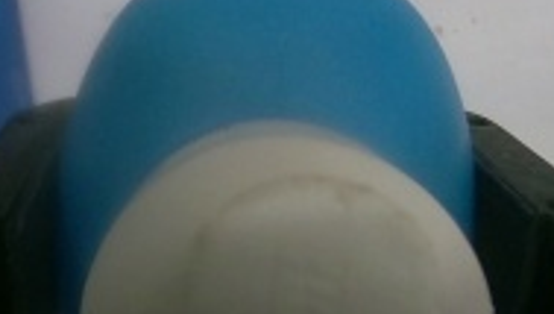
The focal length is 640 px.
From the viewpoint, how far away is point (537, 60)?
42.8 centimetres

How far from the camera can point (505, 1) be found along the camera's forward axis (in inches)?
16.55

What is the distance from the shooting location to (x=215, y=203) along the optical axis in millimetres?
60

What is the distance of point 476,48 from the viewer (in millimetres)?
421

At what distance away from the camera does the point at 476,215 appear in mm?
90

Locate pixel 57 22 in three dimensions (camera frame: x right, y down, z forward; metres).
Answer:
(-0.138, -0.084, 0.380)

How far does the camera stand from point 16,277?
70 millimetres

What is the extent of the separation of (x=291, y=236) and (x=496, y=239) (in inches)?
1.43

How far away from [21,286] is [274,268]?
31mm

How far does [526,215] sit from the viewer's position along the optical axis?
79mm

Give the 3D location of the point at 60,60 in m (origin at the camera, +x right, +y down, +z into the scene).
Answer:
(-0.137, -0.061, 0.384)

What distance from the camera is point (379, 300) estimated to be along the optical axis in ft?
0.201

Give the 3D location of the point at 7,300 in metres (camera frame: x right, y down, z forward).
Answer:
(-0.030, 0.016, 0.070)

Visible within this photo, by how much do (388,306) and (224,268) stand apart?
0.015 metres

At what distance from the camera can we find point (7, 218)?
69 millimetres
